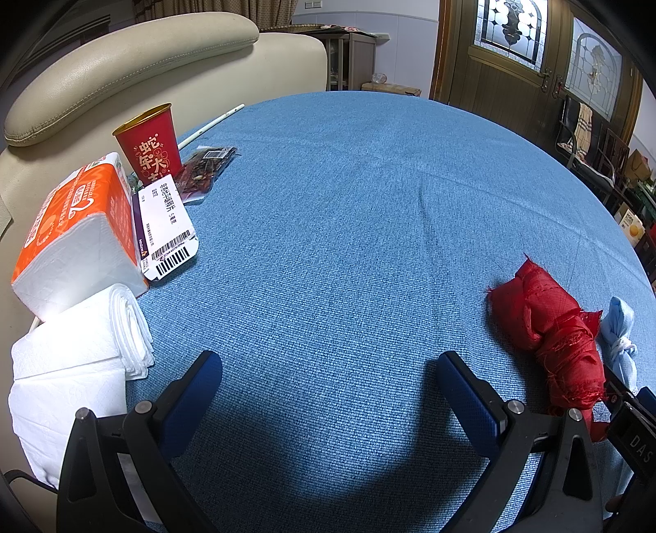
In this image, the depth of point (x=117, y=216) is roughly 110 mm.
Point (x=276, y=235) sits deeper in the scene than point (x=185, y=299), by 29 mm.
The picture puts point (x=274, y=153) at a depth of 238 mm.
